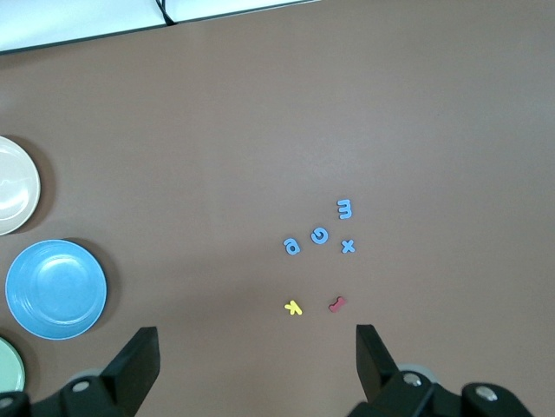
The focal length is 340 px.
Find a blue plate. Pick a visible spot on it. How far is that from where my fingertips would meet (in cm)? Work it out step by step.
Where the fingertips would meet: at (257, 332), depth ~ 16.4 cm
Blue plate: at (55, 281), depth ~ 67.0 cm
Forward = object depth - fingertip depth = 67.0 - 16.4 = 50.6 cm
Right of the fingertips ~ -44.1 cm
Down from the fingertips ~ 8.5 cm
Total distance = sqrt(forward**2 + right**2 + down**2) = sqrt(50.6**2 + (-44.1)**2 + 8.5**2) = 67.7 cm
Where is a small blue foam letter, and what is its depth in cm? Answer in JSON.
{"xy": [343, 204], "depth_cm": 66.2}
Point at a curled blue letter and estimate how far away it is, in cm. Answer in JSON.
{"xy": [318, 236], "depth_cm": 66.5}
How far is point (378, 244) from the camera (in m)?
0.666
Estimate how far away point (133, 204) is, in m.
0.669
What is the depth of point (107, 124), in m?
0.664
